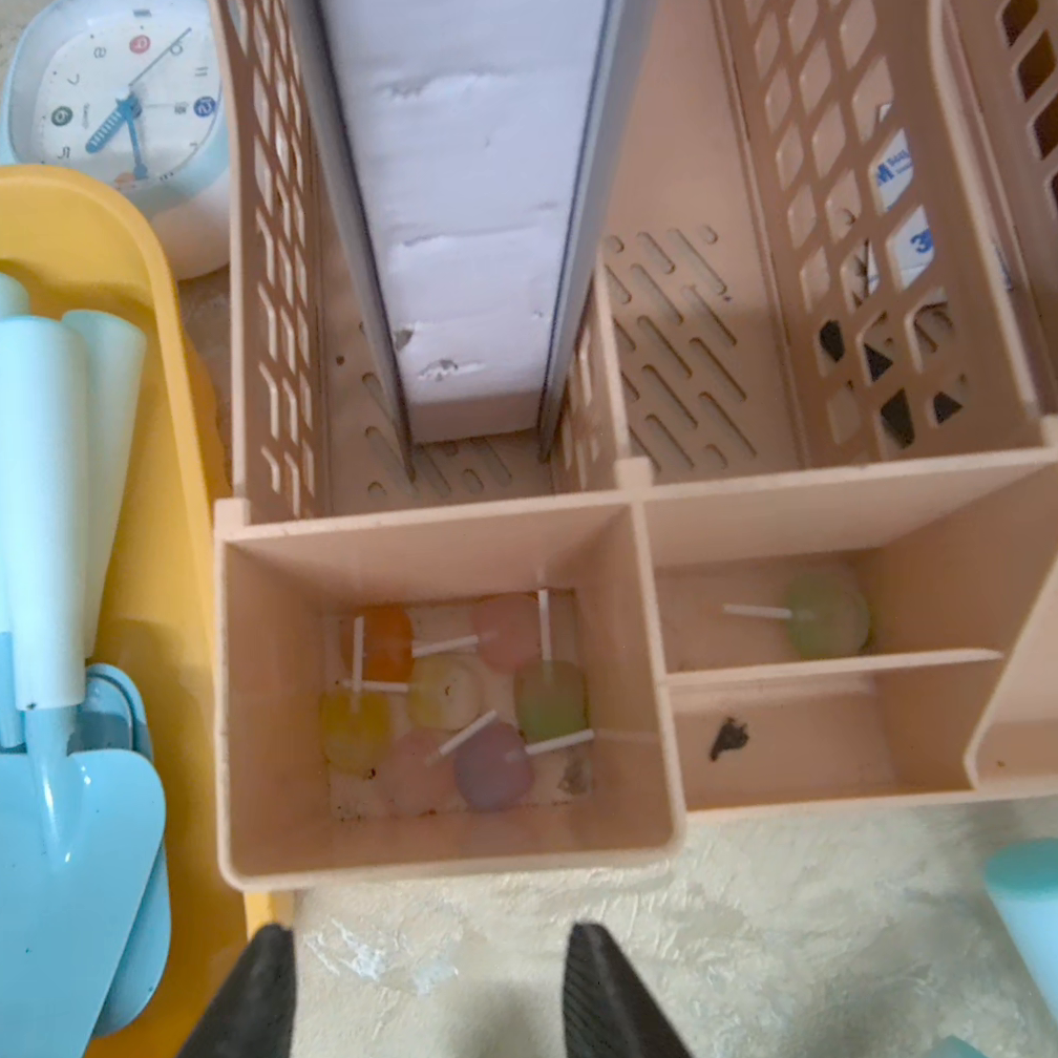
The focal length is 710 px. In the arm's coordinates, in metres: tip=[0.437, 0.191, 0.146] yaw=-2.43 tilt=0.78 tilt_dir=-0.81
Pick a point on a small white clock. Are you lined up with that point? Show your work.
Small white clock: pixel (131, 101)
Spot straight below the gripper: (449, 899)
Offset right in the picture ≈ -0.111 m
Offset up in the picture ≈ 0.242 m
Picture right, in the arm's axes = (cos(yaw), sin(yaw)) = (cos(-2.43), sin(-2.43)) = (-0.757, -0.653)
Picture up, in the arm's axes = (-sin(yaw), cos(yaw)) = (0.653, -0.757)
Move = offset right × picture right + offset up × picture up = -0.111 × (-0.757, -0.653) + 0.242 × (0.653, -0.757) = (0.242, -0.111) m
Goal = tip + move = (0.437, 0.191) + (0.242, -0.111) = (0.679, 0.080) m
Length of the move = √(0.242² + (-0.111)²) = 0.266 m
Lined up (within 0.02 m)? 0.266 ≥ 0.02, so no
